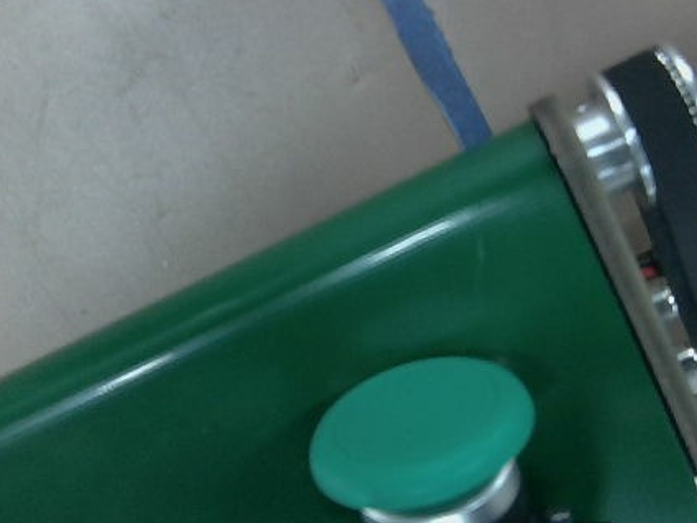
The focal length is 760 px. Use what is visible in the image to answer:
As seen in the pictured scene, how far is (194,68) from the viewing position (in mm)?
209

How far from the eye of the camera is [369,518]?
13.1cm

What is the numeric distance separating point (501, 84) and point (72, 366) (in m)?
0.12

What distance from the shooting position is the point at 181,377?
15.3 cm

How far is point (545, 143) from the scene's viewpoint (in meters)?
0.14

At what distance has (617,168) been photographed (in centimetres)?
13.7

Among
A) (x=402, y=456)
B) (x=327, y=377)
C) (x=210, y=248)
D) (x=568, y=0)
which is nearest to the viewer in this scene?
(x=402, y=456)

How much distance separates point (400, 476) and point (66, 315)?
0.473 ft

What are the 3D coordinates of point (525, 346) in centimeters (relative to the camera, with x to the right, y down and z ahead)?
(3.4, 1.6, 14.3)

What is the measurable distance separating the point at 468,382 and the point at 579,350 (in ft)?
0.08

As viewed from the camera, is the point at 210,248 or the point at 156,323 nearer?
the point at 156,323

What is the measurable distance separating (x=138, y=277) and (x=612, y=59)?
0.14m

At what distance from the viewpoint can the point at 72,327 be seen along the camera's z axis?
0.23 m

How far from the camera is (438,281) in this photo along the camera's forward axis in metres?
0.14

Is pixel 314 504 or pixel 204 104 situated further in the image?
pixel 204 104

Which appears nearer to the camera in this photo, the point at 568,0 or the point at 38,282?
the point at 568,0

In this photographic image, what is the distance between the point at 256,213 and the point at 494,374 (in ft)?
0.33

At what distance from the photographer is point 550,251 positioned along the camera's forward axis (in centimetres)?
13.8

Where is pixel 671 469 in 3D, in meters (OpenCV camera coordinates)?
(0.065, 0.042, 0.146)

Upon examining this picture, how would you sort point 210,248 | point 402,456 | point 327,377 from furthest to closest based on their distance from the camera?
point 210,248
point 327,377
point 402,456

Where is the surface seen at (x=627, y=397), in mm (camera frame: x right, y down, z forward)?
(54, 26, 143)

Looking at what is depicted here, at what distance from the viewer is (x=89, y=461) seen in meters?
0.16

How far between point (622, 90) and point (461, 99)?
0.07 meters
